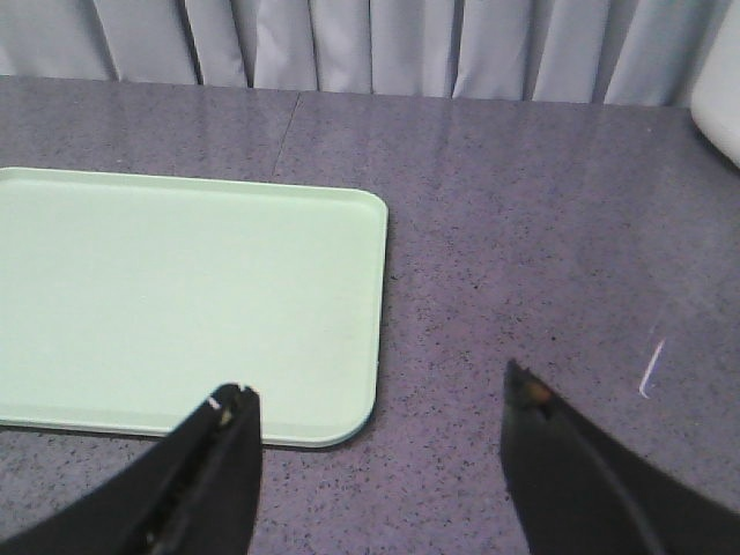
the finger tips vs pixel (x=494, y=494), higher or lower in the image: higher
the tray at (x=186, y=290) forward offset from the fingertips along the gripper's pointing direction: 11 inches
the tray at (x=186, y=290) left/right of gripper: left
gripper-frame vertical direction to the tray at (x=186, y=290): down
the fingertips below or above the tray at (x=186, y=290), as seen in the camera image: below
